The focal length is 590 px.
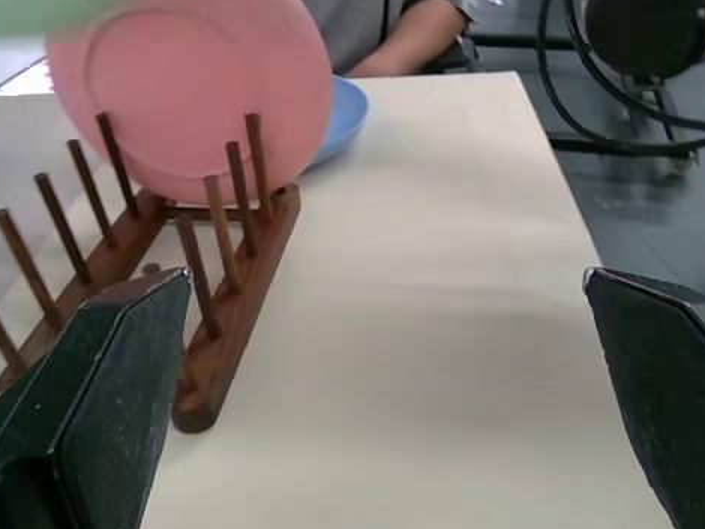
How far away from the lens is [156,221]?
441mm

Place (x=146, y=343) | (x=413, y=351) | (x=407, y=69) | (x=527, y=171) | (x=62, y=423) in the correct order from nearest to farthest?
1. (x=62, y=423)
2. (x=146, y=343)
3. (x=413, y=351)
4. (x=527, y=171)
5. (x=407, y=69)

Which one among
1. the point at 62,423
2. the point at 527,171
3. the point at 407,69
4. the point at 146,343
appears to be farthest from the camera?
the point at 407,69

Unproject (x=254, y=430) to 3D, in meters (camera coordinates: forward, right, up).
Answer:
(0.300, -0.050, -0.085)

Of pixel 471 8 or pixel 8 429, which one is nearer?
pixel 8 429

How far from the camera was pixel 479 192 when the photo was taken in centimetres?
45.7

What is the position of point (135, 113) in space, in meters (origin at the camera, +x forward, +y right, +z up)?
(0.395, -0.146, 0.103)

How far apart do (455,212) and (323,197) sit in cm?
10.4

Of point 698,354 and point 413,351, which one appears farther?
point 413,351

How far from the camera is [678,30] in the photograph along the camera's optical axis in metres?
0.30

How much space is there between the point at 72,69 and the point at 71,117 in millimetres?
40

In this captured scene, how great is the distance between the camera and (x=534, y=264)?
38.6 centimetres

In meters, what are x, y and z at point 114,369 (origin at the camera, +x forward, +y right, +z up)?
(0.070, -0.029, -0.013)

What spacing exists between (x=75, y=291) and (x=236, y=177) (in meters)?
0.12

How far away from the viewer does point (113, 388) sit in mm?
70

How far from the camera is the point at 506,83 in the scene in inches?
24.57

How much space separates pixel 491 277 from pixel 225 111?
0.20 meters

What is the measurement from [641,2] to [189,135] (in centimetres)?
28.0

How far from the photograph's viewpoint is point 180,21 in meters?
0.35

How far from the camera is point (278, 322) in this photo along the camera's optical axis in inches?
14.15

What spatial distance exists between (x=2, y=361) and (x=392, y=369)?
23.0 centimetres

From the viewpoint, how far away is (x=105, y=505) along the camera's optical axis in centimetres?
6.8

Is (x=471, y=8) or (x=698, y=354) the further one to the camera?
(x=471, y=8)
